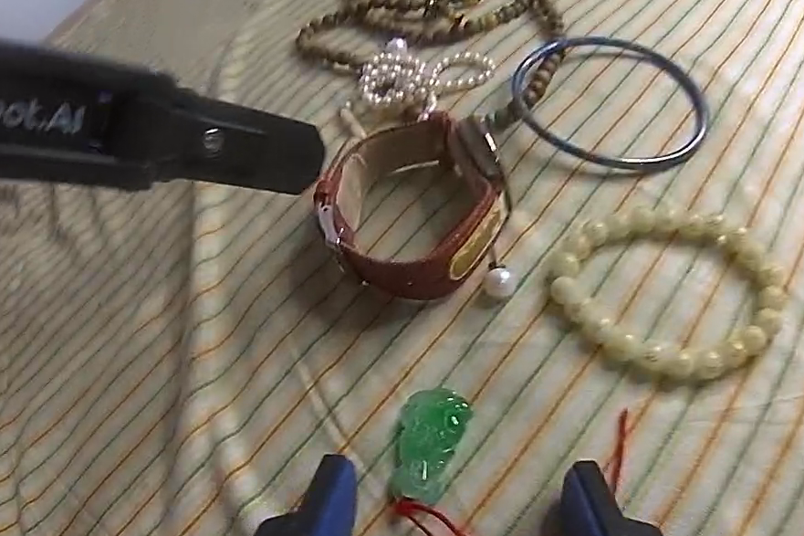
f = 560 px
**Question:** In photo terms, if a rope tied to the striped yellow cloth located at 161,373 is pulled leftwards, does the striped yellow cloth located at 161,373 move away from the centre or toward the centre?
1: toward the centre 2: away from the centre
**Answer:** 2

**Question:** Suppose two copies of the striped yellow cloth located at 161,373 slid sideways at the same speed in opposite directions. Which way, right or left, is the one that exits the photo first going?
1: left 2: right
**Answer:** 1

